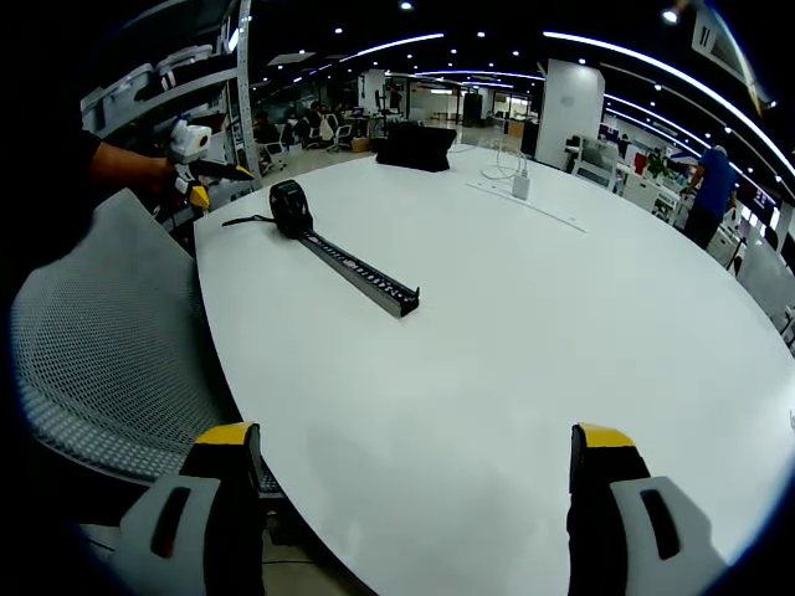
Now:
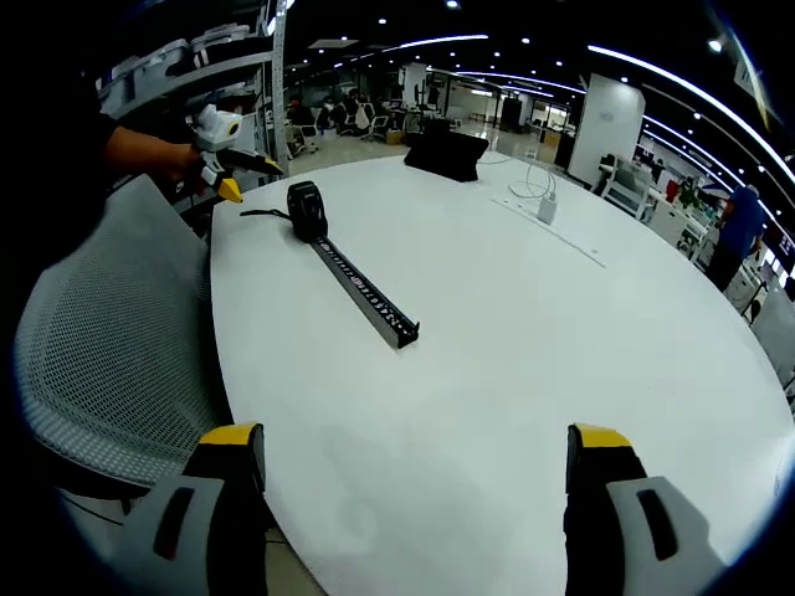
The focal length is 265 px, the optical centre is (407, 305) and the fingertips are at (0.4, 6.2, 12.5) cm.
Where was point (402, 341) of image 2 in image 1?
[404, 309]
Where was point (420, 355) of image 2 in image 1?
[423, 321]
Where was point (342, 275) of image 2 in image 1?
[333, 261]
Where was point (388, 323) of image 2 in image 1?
[388, 294]
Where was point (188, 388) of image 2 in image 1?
[188, 385]
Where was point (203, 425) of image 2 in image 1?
[207, 421]
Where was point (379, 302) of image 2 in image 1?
[375, 278]
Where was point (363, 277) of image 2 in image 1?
[355, 259]
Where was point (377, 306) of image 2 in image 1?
[373, 281]
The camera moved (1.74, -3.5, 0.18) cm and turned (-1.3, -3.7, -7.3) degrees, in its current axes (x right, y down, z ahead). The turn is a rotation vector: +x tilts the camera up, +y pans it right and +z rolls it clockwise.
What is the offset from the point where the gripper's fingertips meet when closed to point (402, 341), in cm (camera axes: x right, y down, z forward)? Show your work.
Same point in image 1: (404, 309)
Lens distortion: small
Without the rotation = (404, 309) rotated by (1.3, 3.7, 7.3) degrees = (421, 304)
Disparity in y = 304 - 341 = -37 px
Pixels from centre = 304 - 305 = -1 px
Depth = (focal length * move down - pixels from centre * move ahead) / disparity = (265 * (-3.5) - (-1) * 0.18) / (-37) = (-927.5 - (-0.18)) / (-37) = -927.32 / (-37) = 25.1 cm
Right of the camera = (x - centre x) * depth / focal length = (402 - 407) * 25.1 / 265 = -0.5 cm
Down from the camera = (y - centre y) * depth / focal length = (341 - 305) * 25.1 / 265 = 3.4 cm
Offset = (right, down, depth) - fingertips = (-0.5, 3.4, 25.1) - (0.4, 6.2, 12.5) = (-0.9, -2.8, 12.6) cm
Between the fingers? no
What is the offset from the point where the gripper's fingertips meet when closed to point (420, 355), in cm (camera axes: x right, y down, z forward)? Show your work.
Same point in image 1: (423, 321)
Lens distortion: small
Without the rotation = (423, 321) rotated by (1.3, 3.7, 7.3) degrees = (438, 318)
Disparity in y = 318 - 355 = -37 px
Pixels from centre = 318 - 305 = 13 px
Depth = (focal length * move down - pixels from centre * move ahead) / disparity = (265 * (-3.5) - 13 * 0.18) / (-37) = (-927.5 - 2.34) / (-37) = -929.84 / (-37) = 25.1 cm
Right of the camera = (x - centre x) * depth / focal length = (420 - 407) * 25.1 / 265 = 1.2 cm
Down from the camera = (y - centre y) * depth / focal length = (355 - 305) * 25.1 / 265 = 4.7 cm
Offset = (right, down, depth) - fingertips = (1.2, 4.7, 25.1) - (0.4, 6.2, 12.5) = (0.8, -1.5, 12.6) cm
Between the fingers? no
